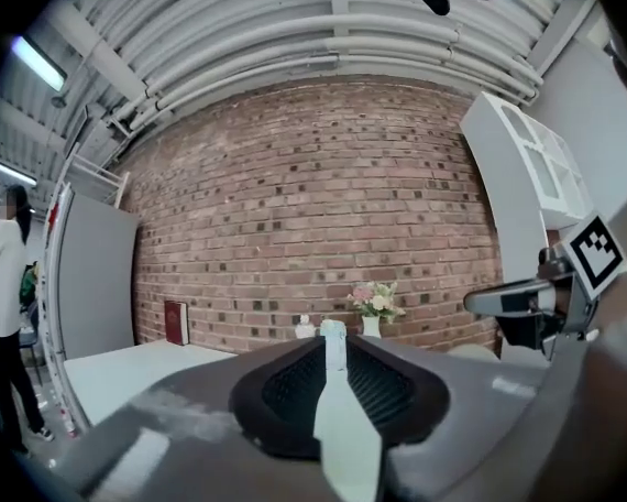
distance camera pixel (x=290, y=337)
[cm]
64.8
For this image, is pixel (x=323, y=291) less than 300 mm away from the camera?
No
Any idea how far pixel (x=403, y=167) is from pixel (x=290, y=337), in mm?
924
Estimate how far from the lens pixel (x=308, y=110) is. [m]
0.834
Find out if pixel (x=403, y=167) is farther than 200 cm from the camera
No
